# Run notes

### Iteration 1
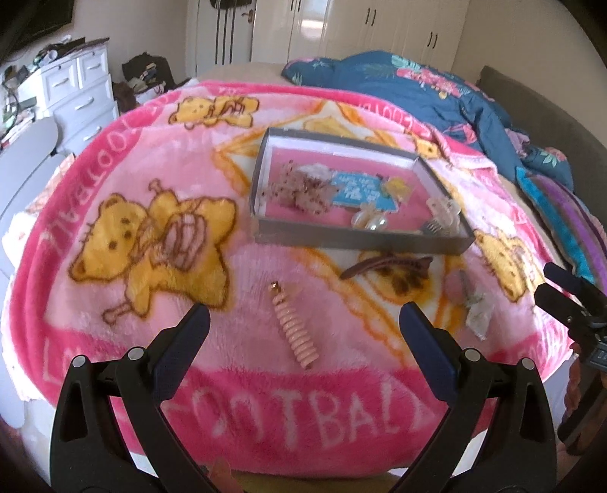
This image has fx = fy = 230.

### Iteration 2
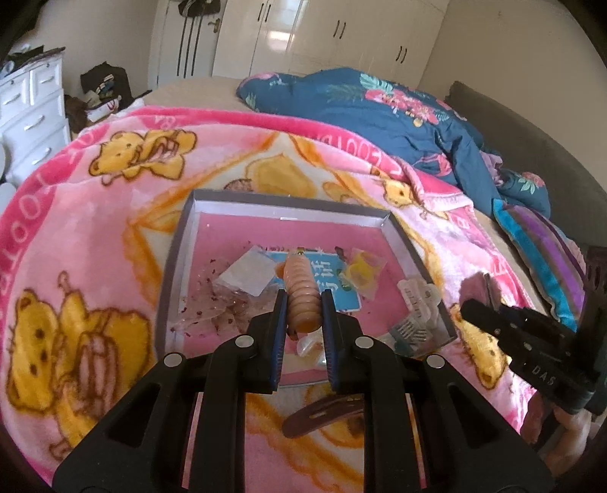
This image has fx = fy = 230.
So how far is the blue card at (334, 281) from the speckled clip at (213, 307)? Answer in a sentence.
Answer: The direct distance between the blue card at (334, 281) and the speckled clip at (213, 307) works out to 5.7 in.
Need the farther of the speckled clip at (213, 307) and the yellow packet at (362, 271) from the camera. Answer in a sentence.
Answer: Looking at the speckled clip at (213, 307) and the yellow packet at (362, 271), the one further back is the yellow packet.
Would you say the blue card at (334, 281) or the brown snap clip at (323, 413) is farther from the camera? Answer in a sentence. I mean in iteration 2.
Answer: Between the blue card at (334, 281) and the brown snap clip at (323, 413), the one lying at greater depth is the blue card.
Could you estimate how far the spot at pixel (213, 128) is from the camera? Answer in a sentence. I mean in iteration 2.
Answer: The camera sees the spot at pixel (213, 128) at a depth of 17.1 in.
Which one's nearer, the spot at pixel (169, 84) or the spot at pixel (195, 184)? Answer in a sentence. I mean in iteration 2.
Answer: Of the spot at pixel (169, 84) and the spot at pixel (195, 184), the camera is closer to the spot at pixel (195, 184).
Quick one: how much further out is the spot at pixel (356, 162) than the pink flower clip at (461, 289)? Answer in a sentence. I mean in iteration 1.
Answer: The distance from the camera to the spot at pixel (356, 162) minus the distance to the pink flower clip at (461, 289) comes out to 7.4 in.
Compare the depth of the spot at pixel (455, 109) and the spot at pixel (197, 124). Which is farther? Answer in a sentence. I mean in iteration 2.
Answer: Ranking the spot at pixel (455, 109) and the spot at pixel (197, 124) by depth, the farther comes out as the spot at pixel (455, 109).
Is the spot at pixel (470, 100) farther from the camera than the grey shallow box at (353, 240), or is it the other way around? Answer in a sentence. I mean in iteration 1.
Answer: Between the spot at pixel (470, 100) and the grey shallow box at (353, 240), the more distant from the lens is the spot at pixel (470, 100).
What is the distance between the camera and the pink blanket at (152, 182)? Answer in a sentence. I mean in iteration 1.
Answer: The pink blanket at (152, 182) is at a depth of 11.1 in.
